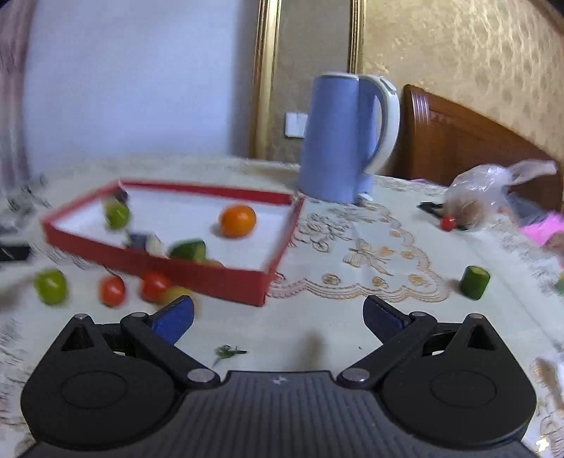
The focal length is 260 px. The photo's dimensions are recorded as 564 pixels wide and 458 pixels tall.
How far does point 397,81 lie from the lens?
917 millimetres

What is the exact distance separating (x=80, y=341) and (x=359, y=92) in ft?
1.518

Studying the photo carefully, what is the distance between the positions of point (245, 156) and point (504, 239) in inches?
37.34

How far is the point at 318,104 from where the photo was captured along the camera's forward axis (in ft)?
1.377

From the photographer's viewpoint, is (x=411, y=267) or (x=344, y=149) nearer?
(x=411, y=267)

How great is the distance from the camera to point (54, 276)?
0.547 ft

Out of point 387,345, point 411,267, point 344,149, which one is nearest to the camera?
point 387,345

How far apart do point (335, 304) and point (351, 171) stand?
0.927 ft

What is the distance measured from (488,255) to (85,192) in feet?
2.457

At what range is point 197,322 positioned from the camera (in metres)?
0.188

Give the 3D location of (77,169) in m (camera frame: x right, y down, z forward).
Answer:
(-0.611, -0.197, 0.610)

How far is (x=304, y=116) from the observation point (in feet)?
2.992

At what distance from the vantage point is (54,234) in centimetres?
23.8

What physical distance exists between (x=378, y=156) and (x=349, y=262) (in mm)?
206

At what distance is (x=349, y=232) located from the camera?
34.6 cm

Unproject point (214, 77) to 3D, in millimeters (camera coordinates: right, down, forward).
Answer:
(-254, -623, 892)

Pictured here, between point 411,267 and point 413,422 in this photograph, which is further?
point 411,267

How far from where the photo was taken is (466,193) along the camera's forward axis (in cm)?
35.3

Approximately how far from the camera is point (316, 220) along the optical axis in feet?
1.239

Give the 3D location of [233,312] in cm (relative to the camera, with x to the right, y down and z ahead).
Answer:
(-3.6, 6.2, 20.1)

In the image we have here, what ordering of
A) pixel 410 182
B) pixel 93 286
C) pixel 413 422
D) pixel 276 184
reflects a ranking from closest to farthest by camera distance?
pixel 413 422
pixel 93 286
pixel 276 184
pixel 410 182

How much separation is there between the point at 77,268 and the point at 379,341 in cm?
30.3

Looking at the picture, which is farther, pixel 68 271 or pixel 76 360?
pixel 68 271
